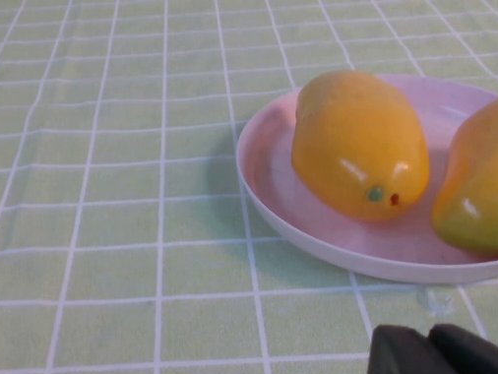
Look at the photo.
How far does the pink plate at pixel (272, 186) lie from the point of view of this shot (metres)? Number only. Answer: 0.355
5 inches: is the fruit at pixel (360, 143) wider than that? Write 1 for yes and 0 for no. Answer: 0
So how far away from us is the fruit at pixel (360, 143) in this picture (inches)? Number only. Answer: 11.4
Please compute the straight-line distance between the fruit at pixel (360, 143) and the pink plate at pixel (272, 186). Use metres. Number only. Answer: 0.075
